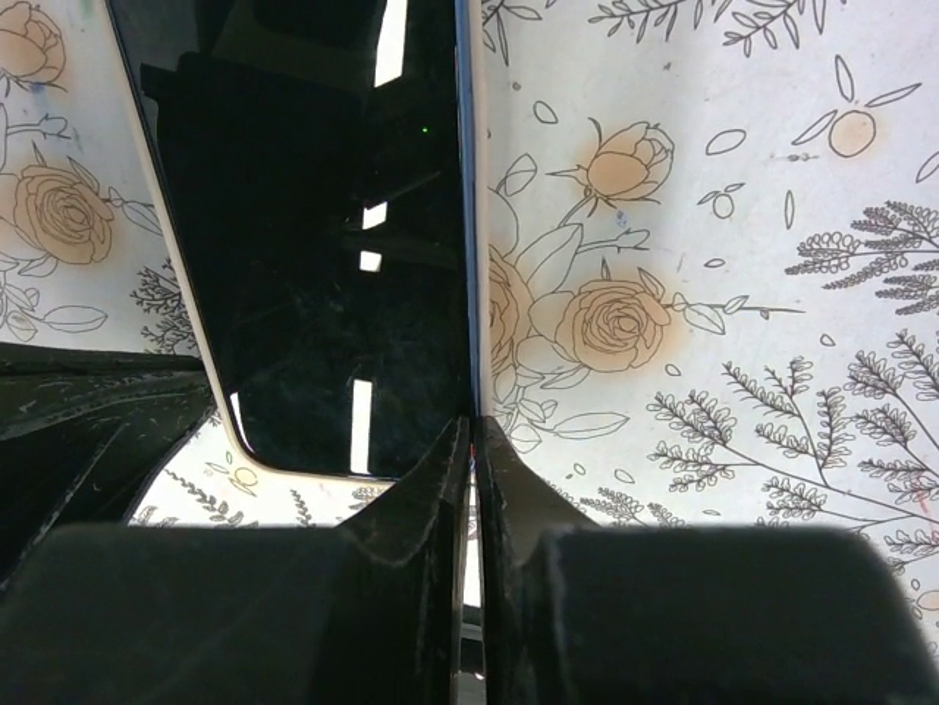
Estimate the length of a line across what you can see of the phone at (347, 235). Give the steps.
Physical span ~ 7.4 cm
Endpoints: (167, 242), (472, 231)
Apparent span = sqrt((472 - 167)**2 + (242 - 231)**2) = 305 px
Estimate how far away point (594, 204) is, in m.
0.13
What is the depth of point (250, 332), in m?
0.15
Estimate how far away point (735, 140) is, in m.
0.12
